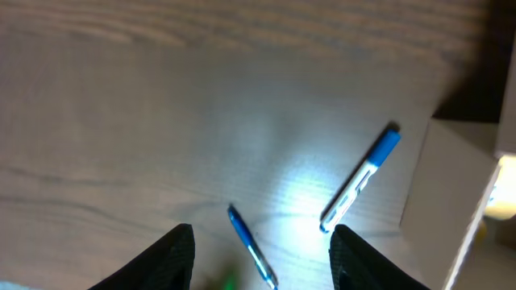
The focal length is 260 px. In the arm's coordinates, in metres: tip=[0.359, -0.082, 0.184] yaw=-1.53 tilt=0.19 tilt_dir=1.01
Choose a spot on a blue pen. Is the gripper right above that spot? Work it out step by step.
Blue pen: pixel (380, 152)
Going straight down, the gripper lands at: (288, 115)
Offset right in the picture ≈ 0.094 m
Offset up in the picture ≈ -0.030 m
Picture right, in the arm's axes = (cos(yaw), sin(yaw)) = (cos(-1.53), sin(-1.53)) = (0.041, -0.999)
Picture up, in the arm's axes = (-sin(yaw), cos(yaw)) = (0.999, 0.041)
Move = offset right * picture right + offset up * picture up = 0.094 * (0.041, -0.999) + (-0.030) * (0.999, 0.041) = (-0.026, -0.095) m
New position = tip + move = (0.359, -0.082) + (-0.026, -0.095) = (0.333, -0.177) m
Length of the move = sqrt((-0.026)^2 + (-0.095)^2) = 0.098 m
Lined up (within 0.02 m)? 0.098 >= 0.02, so no
